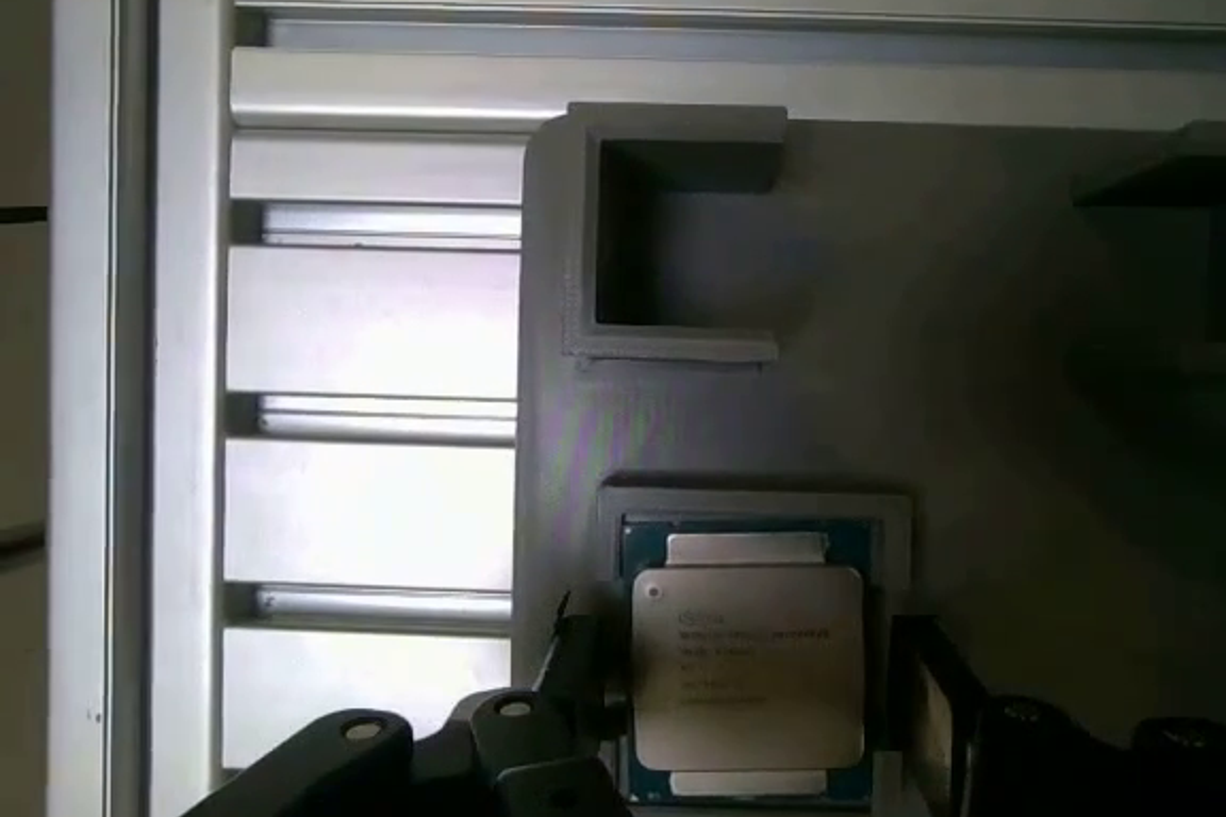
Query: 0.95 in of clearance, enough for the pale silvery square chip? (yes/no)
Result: no
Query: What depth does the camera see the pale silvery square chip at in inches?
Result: 5.9 in
